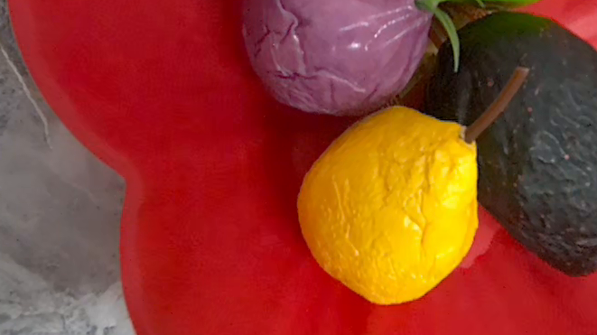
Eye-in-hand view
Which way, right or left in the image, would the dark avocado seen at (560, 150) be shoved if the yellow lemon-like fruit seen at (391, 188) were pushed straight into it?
Right
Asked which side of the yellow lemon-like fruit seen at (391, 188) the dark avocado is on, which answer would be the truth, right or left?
Right
